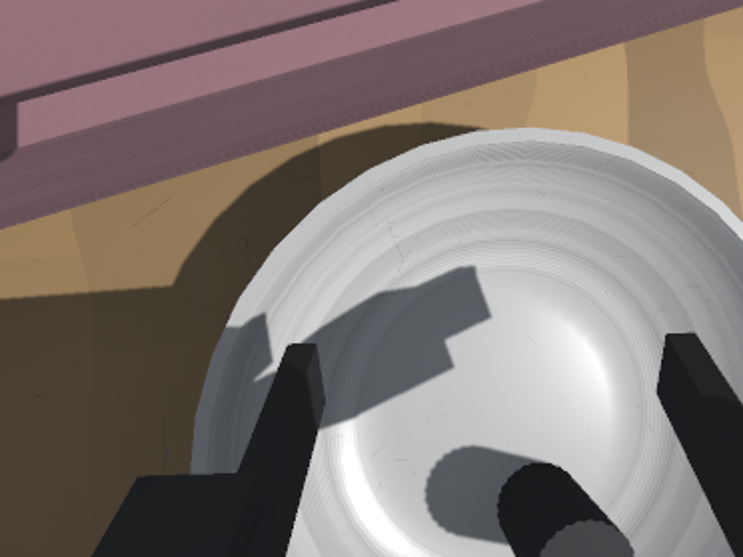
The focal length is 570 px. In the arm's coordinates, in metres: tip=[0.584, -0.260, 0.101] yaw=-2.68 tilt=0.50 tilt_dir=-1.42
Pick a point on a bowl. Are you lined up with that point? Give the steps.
Bowl: pixel (488, 376)
Going straight down, the gripper lands at: (453, 329)
Offset right in the image ≈ 0.009 m
Offset up in the image ≈ -0.013 m
Image right, in the arm's axes = (cos(yaw), sin(yaw)) = (cos(-2.68), sin(-2.68)) = (-0.895, -0.445)
Image up, in the arm's axes = (-sin(yaw), cos(yaw)) = (0.445, -0.895)
Move = offset right × image right + offset up × image up = 0.009 × (-0.895, -0.445) + (-0.013) × (0.445, -0.895) = (-0.014, 0.008) m
Target = tip + move = (0.584, -0.260) + (-0.014, 0.008) = (0.570, -0.252) m
Distance to move = √((-0.014)² + 0.008²) = 0.016 m
Lined up (within 0.02 m)? 0.016 < 0.02, so yes
